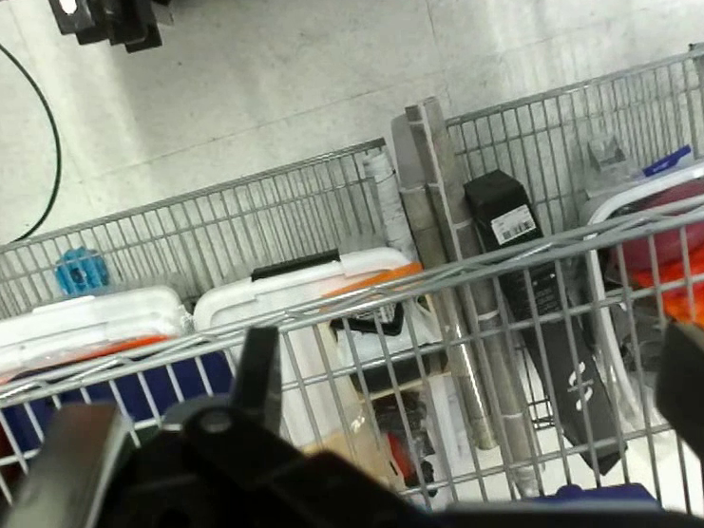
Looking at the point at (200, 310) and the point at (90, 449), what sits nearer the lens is the point at (90, 449).
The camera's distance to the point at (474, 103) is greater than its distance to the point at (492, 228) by 19.5 centimeters.
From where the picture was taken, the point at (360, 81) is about 110.2 centimeters away.
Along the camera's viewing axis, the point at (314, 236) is 109.5 centimeters out.
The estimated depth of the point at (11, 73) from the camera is 108.2 centimeters.
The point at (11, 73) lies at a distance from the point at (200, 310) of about 52.6 centimeters.
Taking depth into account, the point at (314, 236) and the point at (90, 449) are 99.5 centimeters apart.
